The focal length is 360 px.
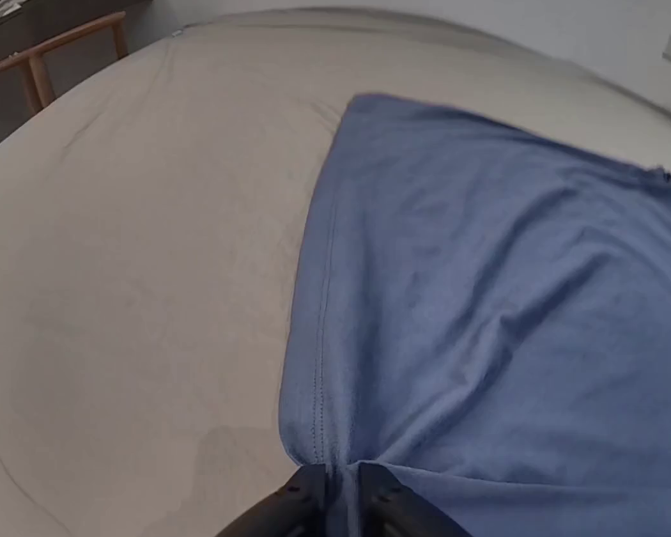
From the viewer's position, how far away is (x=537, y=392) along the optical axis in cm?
18.1

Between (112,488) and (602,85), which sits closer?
(112,488)

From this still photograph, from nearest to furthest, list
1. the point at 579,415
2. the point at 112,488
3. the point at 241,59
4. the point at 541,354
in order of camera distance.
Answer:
1. the point at 112,488
2. the point at 579,415
3. the point at 541,354
4. the point at 241,59

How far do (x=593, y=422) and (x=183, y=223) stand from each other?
1.063 ft

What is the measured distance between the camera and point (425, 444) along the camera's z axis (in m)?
0.16

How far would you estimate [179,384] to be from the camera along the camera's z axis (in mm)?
186

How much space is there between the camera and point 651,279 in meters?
0.25

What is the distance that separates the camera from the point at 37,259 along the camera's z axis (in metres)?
0.25

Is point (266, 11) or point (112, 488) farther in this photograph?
point (266, 11)

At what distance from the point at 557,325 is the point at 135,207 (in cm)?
35.2

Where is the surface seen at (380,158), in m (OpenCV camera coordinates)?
(0.044, -0.108, 0.347)

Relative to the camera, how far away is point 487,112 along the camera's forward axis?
19.18 inches

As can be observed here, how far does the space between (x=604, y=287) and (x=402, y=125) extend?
0.28m

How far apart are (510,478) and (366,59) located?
69.8cm

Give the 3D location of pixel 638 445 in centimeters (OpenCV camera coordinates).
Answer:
(18.7, 10.2, 15.2)

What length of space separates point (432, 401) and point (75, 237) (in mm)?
310

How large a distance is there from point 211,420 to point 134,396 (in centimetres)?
5.0

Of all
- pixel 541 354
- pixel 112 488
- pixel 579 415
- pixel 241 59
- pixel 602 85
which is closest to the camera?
pixel 112 488

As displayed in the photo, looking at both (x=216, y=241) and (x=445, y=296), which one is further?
(x=216, y=241)

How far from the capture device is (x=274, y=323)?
218 mm

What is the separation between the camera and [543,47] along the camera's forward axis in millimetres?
1017

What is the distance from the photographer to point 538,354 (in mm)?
199

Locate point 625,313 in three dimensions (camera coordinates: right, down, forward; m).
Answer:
(0.227, 0.028, 0.224)
